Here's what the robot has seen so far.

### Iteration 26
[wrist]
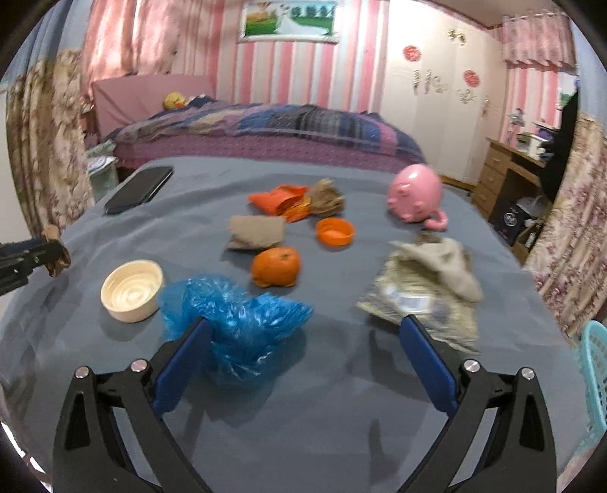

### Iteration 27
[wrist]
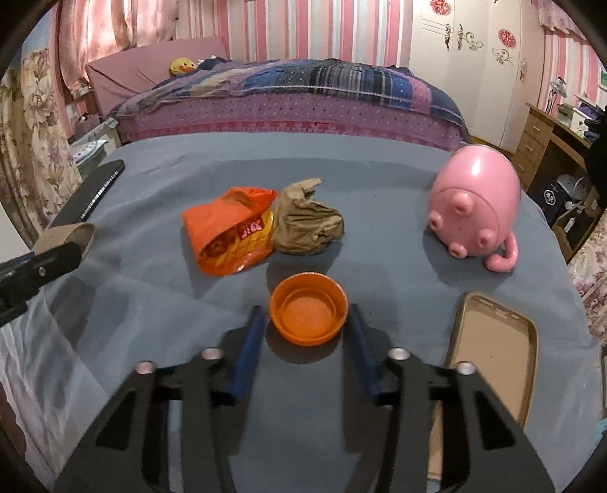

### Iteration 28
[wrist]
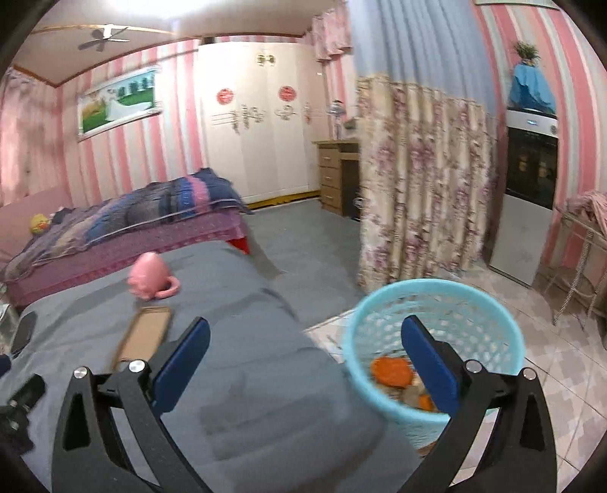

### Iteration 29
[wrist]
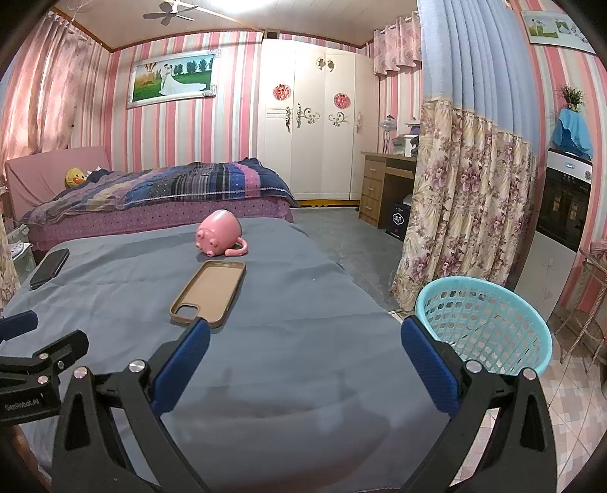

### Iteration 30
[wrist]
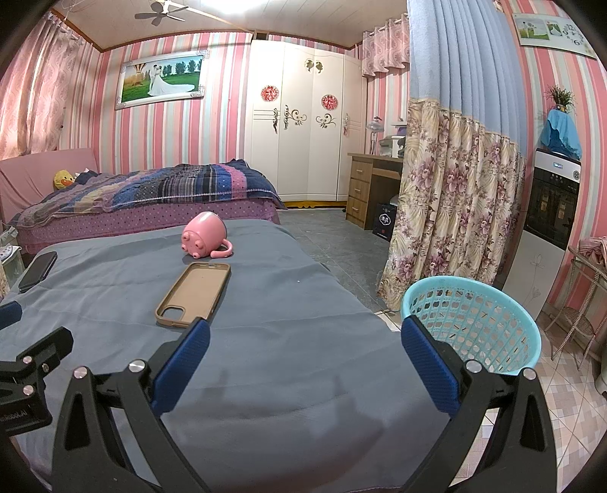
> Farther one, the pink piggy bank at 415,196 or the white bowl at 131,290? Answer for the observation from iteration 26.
the pink piggy bank
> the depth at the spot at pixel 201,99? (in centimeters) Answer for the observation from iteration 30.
around 243.3 cm
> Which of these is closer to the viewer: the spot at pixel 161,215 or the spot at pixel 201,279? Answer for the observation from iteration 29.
the spot at pixel 201,279
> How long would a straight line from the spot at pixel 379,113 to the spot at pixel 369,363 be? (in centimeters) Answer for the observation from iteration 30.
around 303.9 cm
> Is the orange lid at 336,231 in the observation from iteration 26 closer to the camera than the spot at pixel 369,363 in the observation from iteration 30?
no
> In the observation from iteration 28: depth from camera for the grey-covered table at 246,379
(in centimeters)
around 22.5 cm
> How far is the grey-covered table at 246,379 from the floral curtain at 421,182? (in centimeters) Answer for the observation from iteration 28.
around 88.0 cm
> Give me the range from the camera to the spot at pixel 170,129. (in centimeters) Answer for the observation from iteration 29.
around 248.0 cm
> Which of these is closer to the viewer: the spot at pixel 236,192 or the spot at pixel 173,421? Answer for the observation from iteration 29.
the spot at pixel 173,421
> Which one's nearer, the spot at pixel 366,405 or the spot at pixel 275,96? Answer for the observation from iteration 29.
the spot at pixel 366,405
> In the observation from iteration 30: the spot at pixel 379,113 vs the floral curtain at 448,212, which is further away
the spot at pixel 379,113
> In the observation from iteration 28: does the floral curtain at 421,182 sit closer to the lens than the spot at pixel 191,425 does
no
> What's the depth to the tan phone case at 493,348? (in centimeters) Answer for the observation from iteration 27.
around 9.8 cm
